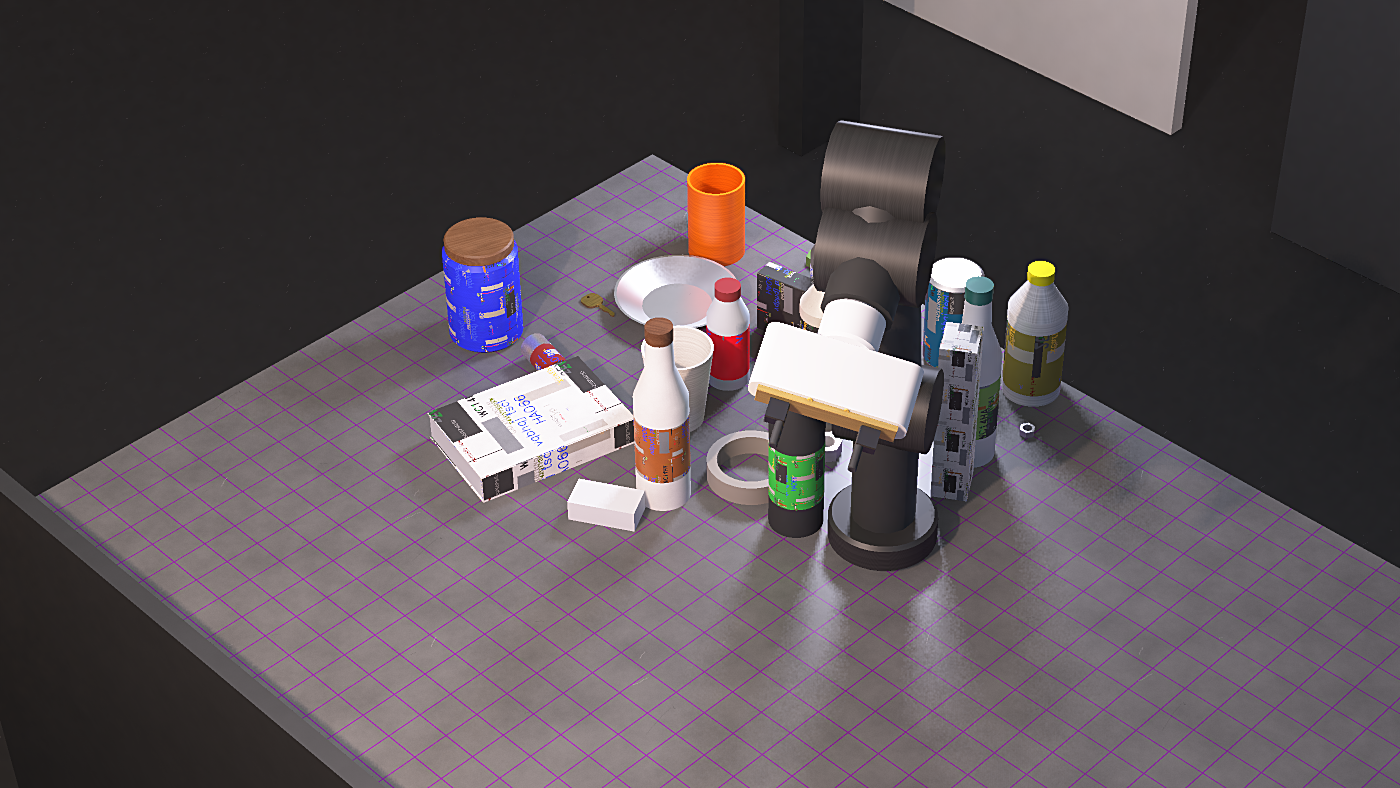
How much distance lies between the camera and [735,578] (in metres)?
2.621

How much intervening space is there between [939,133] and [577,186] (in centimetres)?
66.8

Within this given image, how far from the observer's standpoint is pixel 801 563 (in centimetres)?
263.8

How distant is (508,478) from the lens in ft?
8.924

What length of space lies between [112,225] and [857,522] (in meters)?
2.085

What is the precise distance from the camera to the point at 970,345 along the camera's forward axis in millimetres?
2593

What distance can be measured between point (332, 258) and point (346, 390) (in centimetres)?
136.9

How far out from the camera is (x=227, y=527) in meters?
2.694

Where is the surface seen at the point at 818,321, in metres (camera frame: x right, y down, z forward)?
(0.134, -0.082, 2.814)

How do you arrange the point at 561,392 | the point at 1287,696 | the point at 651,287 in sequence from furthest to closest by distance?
the point at 651,287
the point at 561,392
the point at 1287,696

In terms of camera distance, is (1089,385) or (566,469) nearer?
(566,469)

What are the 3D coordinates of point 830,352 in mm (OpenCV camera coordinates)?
(118, -38, 2241)

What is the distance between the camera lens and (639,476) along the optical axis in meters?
2.693

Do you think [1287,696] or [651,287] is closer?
[1287,696]

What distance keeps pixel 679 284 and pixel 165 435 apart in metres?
0.643

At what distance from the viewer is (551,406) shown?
2792 mm

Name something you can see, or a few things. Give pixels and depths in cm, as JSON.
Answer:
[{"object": "book", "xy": [531, 428], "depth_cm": 276.2}]

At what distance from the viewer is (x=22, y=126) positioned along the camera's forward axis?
14.906 feet
